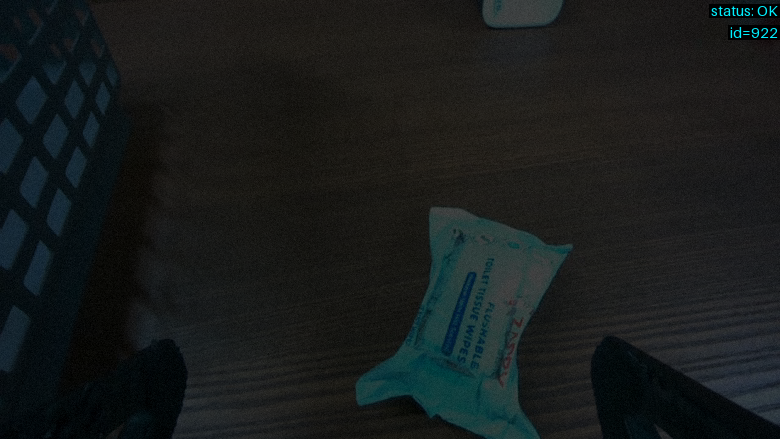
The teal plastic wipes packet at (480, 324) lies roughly 9.4 cm from the fingertips.
